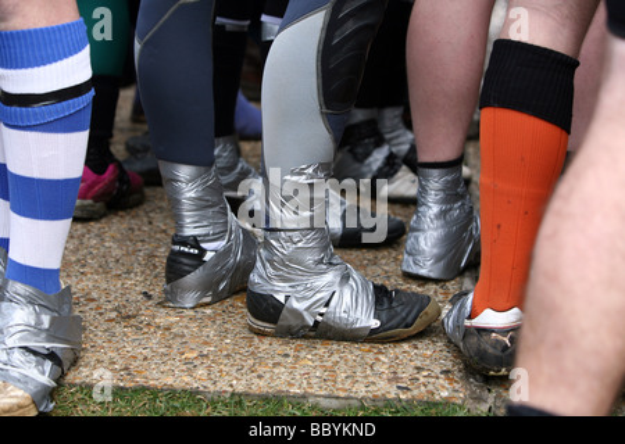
Judging by eye, the black sock cuff located at (531,82) is 1.52 meters from the camera.
The direct distance between the duct tape wrapped shoe located at (327,294) and the black sock cuff located at (531,82) works out to 0.44 meters.
The camera is separated from the pink shoe located at (107,192) by 2.29 meters.
The distance from the camera to the duct tape wrapped shoe located at (327,294) is 1.72 meters.
The distance from the shoe sole located at (379,337) to the orange and black sock located at (518,163) is 0.35 meters.
